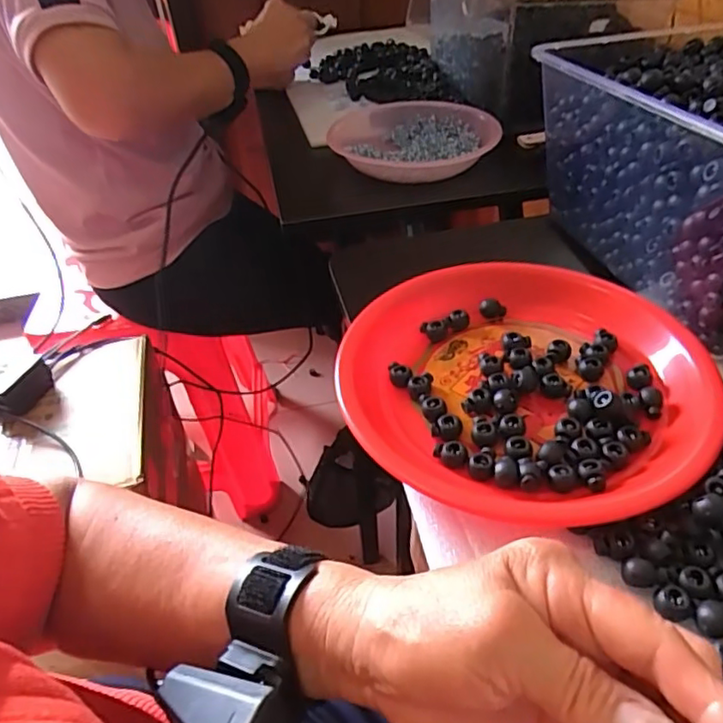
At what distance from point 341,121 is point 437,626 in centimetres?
71.1

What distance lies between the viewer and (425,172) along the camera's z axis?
2.072ft

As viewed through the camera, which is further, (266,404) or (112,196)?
(266,404)

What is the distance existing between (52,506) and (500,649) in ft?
0.815

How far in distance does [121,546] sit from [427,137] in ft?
1.944

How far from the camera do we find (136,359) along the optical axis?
0.891 m

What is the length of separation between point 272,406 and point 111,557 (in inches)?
45.97

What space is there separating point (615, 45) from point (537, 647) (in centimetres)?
52.1

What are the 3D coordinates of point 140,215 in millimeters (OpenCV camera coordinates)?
(-303, -200, 821)

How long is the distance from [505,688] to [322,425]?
1259 mm

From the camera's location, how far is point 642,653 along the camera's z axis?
0.198m

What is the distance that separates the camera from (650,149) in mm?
404

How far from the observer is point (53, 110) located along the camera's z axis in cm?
70.9

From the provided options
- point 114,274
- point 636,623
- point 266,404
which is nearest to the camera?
point 636,623

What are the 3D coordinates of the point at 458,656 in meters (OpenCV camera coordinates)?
(0.034, 0.103, 0.206)

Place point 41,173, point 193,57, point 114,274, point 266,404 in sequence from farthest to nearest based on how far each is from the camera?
point 266,404 > point 114,274 > point 41,173 > point 193,57

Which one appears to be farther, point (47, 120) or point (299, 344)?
point (299, 344)

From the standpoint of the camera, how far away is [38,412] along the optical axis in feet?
2.592

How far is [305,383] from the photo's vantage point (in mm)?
1551

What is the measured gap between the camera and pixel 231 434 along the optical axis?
3.610 ft

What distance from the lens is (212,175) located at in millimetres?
899

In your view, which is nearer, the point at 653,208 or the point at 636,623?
the point at 636,623

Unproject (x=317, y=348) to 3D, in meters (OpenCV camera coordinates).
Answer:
(-0.113, -0.033, 1.537)
